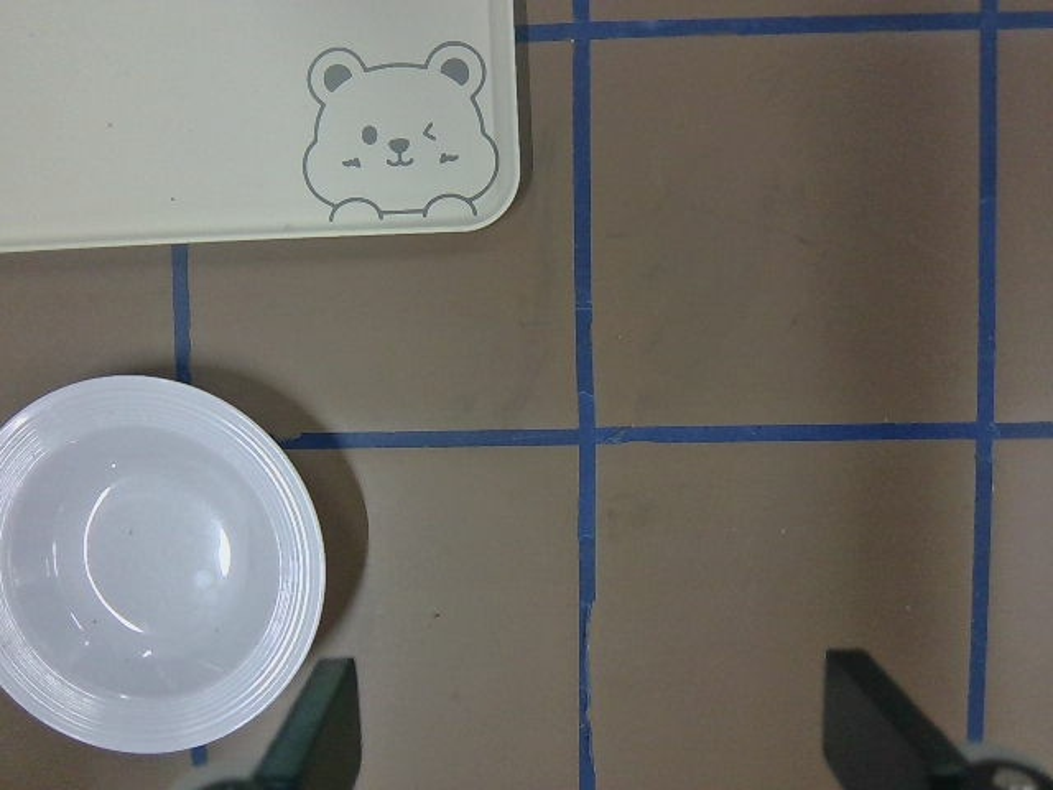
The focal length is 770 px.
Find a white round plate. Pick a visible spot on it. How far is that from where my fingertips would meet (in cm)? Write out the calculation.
Where the fingertips would meet: pixel (586, 670), depth: about 16.0 cm
White round plate: pixel (162, 555), depth: about 47.0 cm
Forward = object depth - fingertip depth = 47.0 - 16.0 = 31.0 cm
Right of the fingertips: about -23.8 cm
Down from the fingertips: about 4.1 cm
Total distance = sqrt(forward^2 + right^2 + down^2) = sqrt(31.0^2 + (-23.8)^2 + 4.1^2) = 39.3 cm
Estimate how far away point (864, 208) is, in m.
0.45
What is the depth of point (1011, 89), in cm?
44.0
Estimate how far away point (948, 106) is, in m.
0.44
